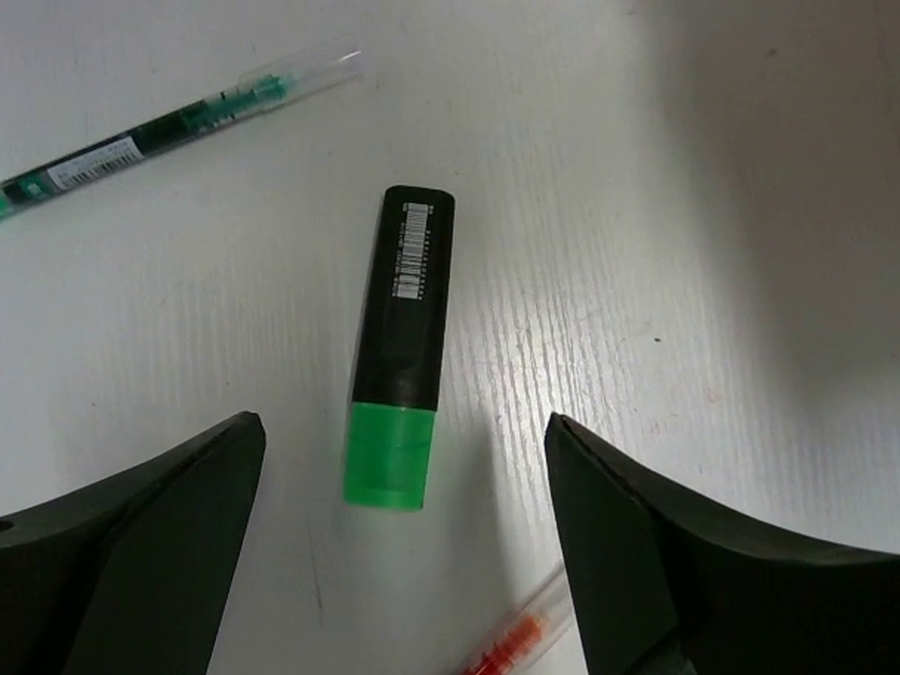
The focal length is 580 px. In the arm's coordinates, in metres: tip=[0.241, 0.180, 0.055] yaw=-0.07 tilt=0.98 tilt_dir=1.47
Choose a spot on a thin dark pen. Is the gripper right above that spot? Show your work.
Thin dark pen: pixel (160, 131)
Where the gripper would land: (401, 427)
Error right in the picture ≈ -0.083 m
Error up in the picture ≈ 0.098 m
Picture right, in the arm's axes = (cos(yaw), sin(yaw)) = (cos(-0.07), sin(-0.07)) = (0.998, -0.070)
Picture up, in the arm's axes = (-sin(yaw), cos(yaw)) = (0.070, 0.998)
Move = error right × picture right + error up × picture up = -0.083 × (0.998, -0.070) + 0.098 × (0.070, 0.998) = (-0.076, 0.104) m
Goal = tip + move = (0.241, 0.180) + (-0.076, 0.104) = (0.165, 0.284) m
Distance to move = √((-0.076)² + 0.104²) = 0.129 m
Lined up (within 0.02 m)? 0.129 ≥ 0.02, so no
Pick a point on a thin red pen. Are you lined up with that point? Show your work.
Thin red pen: pixel (493, 663)
Where the gripper would land: (401, 427)
Error right in the picture ≈ 0.029 m
Error up in the picture ≈ -0.077 m
Picture right, in the arm's axes = (cos(yaw), sin(yaw)) = (cos(-0.07), sin(-0.07)) = (0.998, -0.070)
Picture up, in the arm's axes = (-sin(yaw), cos(yaw)) = (0.070, 0.998)
Move = error right × picture right + error up × picture up = 0.029 × (0.998, -0.070) + (-0.077) × (0.070, 0.998) = (0.024, -0.079) m
Goal = tip + move = (0.241, 0.180) + (0.024, -0.079) = (0.265, 0.101) m
Distance to move = √(0.024² + (-0.079)²) = 0.083 m
Lined up (within 0.02 m)? 0.083 ≥ 0.02, so no
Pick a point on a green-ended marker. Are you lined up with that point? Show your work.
Green-ended marker: pixel (403, 348)
Where the gripper would land: (401, 427)
Error right in the picture ≈ 0.000 m
Error up in the picture ≈ 0.024 m
Picture right, in the arm's axes = (cos(yaw), sin(yaw)) = (cos(-0.07), sin(-0.07)) = (0.998, -0.070)
Picture up, in the arm's axes = (-sin(yaw), cos(yaw)) = (0.070, 0.998)
Move = error right × picture right + error up × picture up = 0.000 × (0.998, -0.070) + 0.024 × (0.070, 0.998) = (0.002, 0.024) m
Goal = tip + move = (0.241, 0.180) + (0.002, 0.024) = (0.243, 0.204) m
Distance to move = √(0.002² + 0.024²) = 0.024 m
Lined up (within 0.02 m)? 0.024 ≥ 0.02, so no
